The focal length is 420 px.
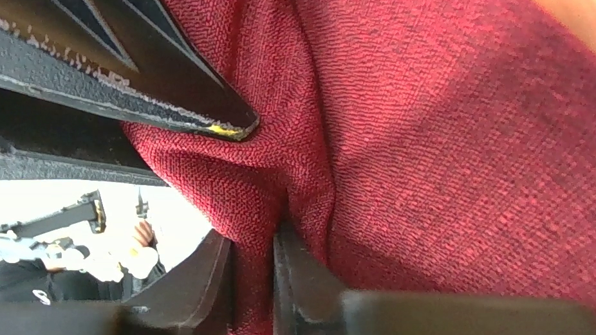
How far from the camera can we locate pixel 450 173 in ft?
0.288

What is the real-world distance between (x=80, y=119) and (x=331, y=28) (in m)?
0.075

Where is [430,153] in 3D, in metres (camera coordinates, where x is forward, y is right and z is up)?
(0.091, 0.028, 0.003)

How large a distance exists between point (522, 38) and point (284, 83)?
6.2 cm

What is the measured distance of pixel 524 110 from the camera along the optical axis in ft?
0.233

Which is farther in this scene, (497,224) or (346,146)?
(346,146)

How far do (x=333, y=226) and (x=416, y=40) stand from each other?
60 mm

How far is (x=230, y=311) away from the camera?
107mm

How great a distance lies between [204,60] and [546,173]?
0.273 feet

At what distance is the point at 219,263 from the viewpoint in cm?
9.7

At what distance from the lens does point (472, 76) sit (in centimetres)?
7.8

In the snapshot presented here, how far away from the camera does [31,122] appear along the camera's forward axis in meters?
0.103

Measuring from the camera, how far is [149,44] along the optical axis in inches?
4.11

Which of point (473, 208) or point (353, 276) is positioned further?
point (353, 276)

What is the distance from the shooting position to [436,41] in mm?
83

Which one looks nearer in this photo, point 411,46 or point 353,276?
point 411,46

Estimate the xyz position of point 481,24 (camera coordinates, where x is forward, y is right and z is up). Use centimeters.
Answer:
(7.4, 3.1, 2.4)

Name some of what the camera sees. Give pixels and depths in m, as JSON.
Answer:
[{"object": "napkin", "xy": [474, 143], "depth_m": 0.081}]
